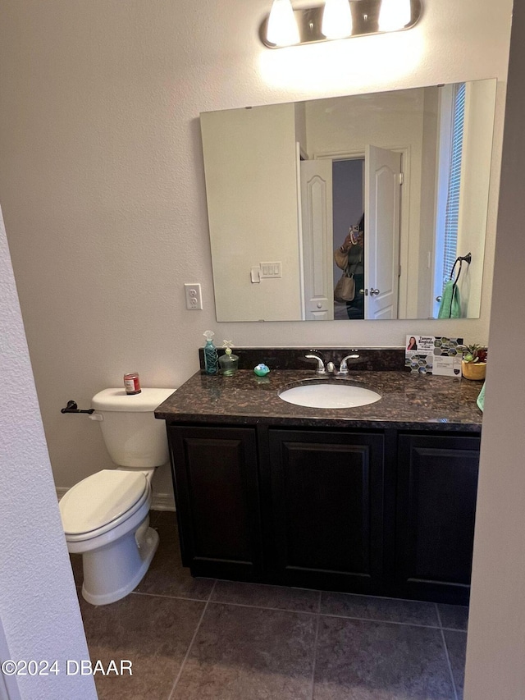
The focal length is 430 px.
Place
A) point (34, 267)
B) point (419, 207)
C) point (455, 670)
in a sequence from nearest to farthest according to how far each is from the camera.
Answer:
1. point (455, 670)
2. point (419, 207)
3. point (34, 267)

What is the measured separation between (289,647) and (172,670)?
405 mm

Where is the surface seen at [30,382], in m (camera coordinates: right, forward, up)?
(-0.38, 0.71, -0.05)

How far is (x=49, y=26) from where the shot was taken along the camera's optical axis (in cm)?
183

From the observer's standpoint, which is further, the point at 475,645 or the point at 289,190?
the point at 289,190

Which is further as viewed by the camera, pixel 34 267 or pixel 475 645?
pixel 34 267

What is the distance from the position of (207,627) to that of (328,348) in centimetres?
119

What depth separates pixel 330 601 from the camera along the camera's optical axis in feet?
5.56

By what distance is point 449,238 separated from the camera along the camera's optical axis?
174cm

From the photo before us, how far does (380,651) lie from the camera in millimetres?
1485

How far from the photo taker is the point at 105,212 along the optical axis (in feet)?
6.50

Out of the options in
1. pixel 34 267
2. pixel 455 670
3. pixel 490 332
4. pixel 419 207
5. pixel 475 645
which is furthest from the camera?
pixel 34 267

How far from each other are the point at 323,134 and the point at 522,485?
1.51 metres

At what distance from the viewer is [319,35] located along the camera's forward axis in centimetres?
163

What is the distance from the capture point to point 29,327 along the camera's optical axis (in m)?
2.21

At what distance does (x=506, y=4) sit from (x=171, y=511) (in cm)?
262

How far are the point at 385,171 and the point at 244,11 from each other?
32.4 inches

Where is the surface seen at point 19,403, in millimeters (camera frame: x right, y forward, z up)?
(-387, 689, -85)

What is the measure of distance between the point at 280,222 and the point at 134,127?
75 cm

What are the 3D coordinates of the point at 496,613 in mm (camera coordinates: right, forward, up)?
(447, 826, -502)

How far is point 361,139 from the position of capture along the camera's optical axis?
67.7 inches

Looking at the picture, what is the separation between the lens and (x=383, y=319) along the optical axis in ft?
6.13

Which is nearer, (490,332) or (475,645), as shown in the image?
(490,332)
